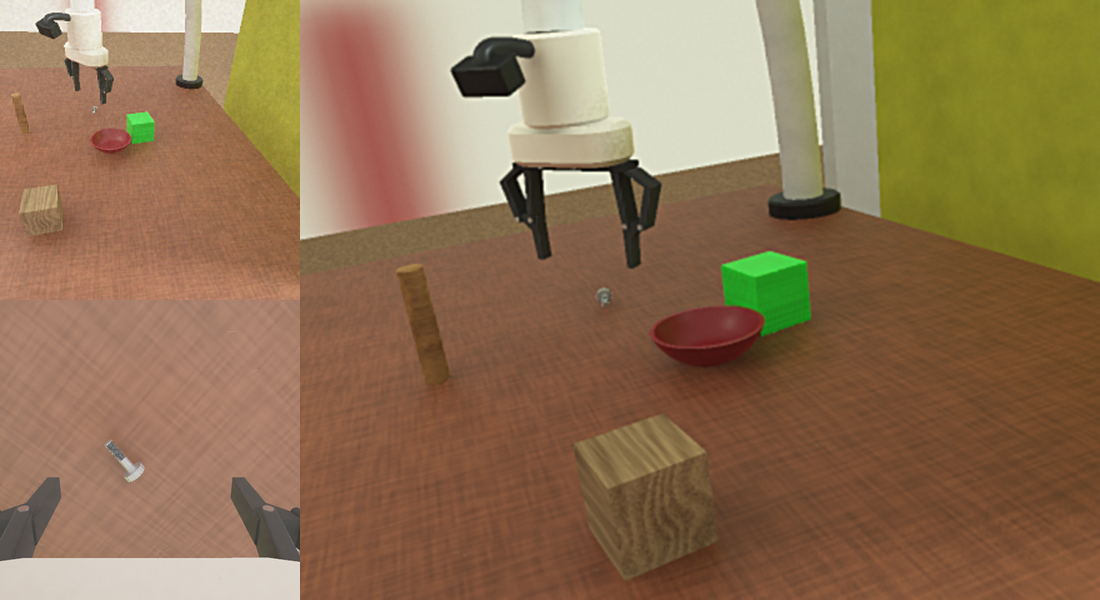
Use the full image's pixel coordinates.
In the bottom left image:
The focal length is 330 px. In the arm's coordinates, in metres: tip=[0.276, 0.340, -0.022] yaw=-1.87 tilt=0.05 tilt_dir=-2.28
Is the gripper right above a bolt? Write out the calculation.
Bolt: at (125, 462)
Spot straight below the gripper: (142, 457)
Error right in the picture: about -0.011 m
Error up in the picture: about 0.002 m
Picture right, in the arm's axes = (cos(yaw), sin(yaw)) = (cos(-1.87), sin(-1.87)) = (-0.295, -0.956)
Picture up, in the arm's axes = (-sin(yaw), cos(yaw)) = (0.956, -0.295)
Move = error right * picture right + error up * picture up = -0.011 * (-0.295, -0.956) + 0.002 * (0.956, -0.295) = (0.005, 0.010) m
Target = tip + move = (0.276, 0.340) + (0.005, 0.010) = (0.281, 0.350) m
Distance to move = sqrt(0.005^2 + 0.010^2) = 0.011 m
Lined up (within 0.02 m)? 0.011 < 0.02, so yes
